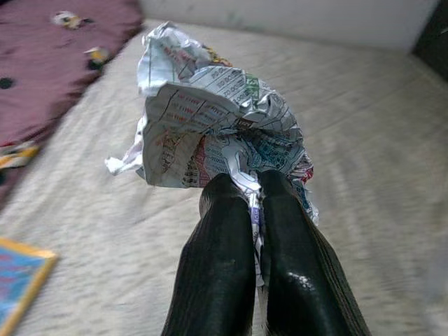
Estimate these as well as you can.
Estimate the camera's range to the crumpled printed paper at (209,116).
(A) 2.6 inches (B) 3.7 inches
B
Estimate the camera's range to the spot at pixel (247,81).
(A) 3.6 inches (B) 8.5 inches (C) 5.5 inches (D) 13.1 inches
A
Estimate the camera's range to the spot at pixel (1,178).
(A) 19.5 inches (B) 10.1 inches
A
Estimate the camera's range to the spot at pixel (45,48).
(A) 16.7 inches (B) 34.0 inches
B
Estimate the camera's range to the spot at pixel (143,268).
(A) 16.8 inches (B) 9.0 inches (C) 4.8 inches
A
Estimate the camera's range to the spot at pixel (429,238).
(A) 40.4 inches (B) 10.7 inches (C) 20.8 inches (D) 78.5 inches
C
